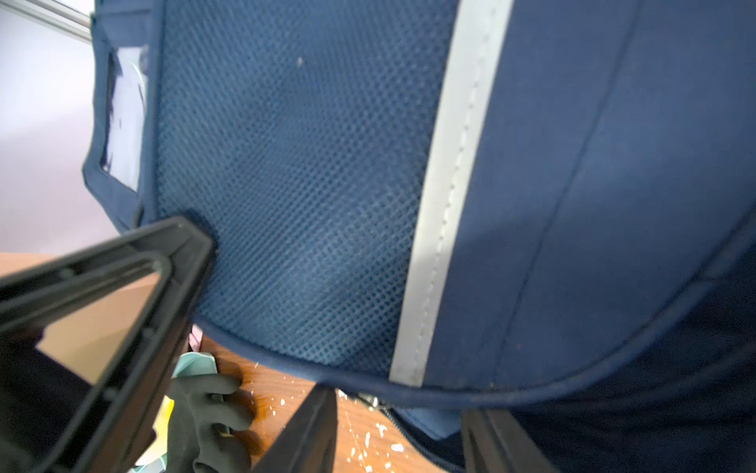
Tell me the gap between the fingertips and the grey strip at <450, 184>. Reply in plain English.
=> It measures 72 millimetres.
